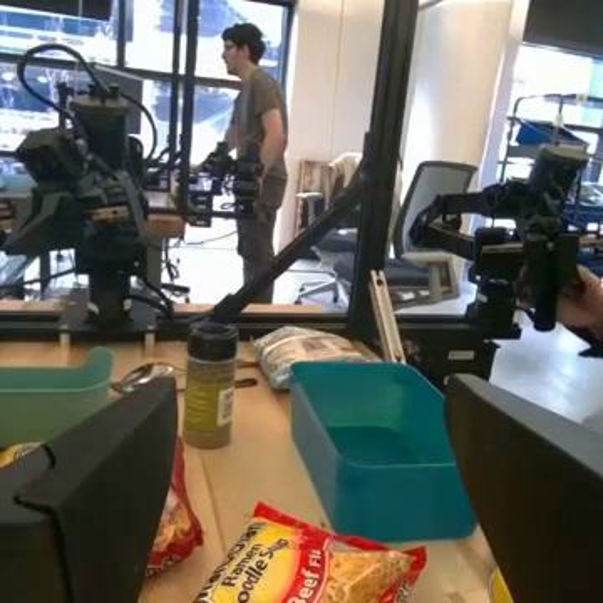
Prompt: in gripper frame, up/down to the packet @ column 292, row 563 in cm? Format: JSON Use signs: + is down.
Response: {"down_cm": 17.9}

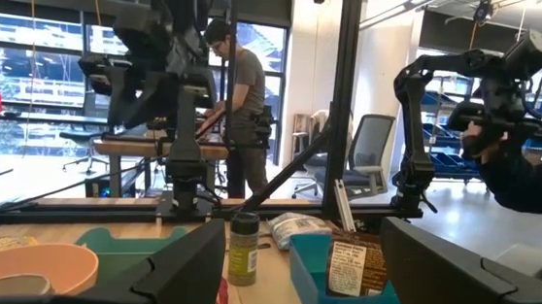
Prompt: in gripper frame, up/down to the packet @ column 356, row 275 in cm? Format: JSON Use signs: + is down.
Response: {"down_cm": 19.6}

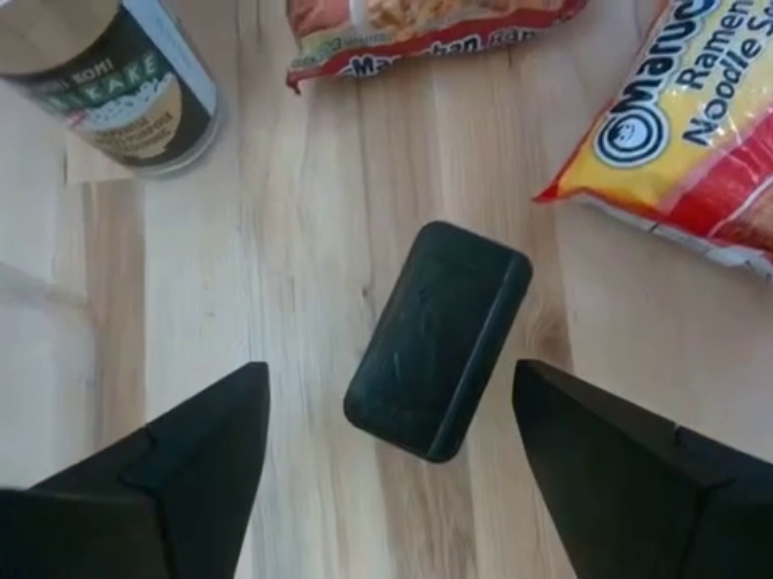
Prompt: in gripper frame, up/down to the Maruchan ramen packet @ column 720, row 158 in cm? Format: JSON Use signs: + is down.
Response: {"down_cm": -4.0}

